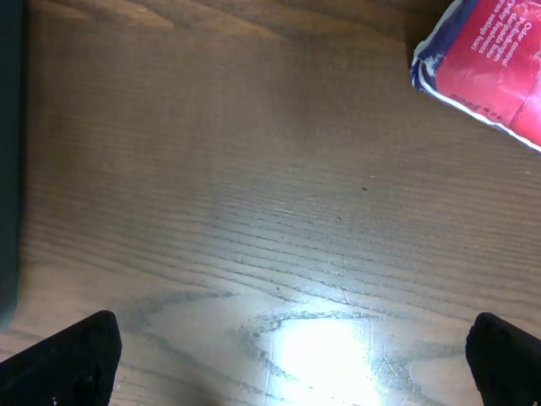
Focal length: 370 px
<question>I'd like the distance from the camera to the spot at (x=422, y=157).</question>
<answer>23.9 cm</answer>
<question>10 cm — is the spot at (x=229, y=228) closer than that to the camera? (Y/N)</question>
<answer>N</answer>
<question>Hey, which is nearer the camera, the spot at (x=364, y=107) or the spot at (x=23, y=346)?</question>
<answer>the spot at (x=364, y=107)</answer>
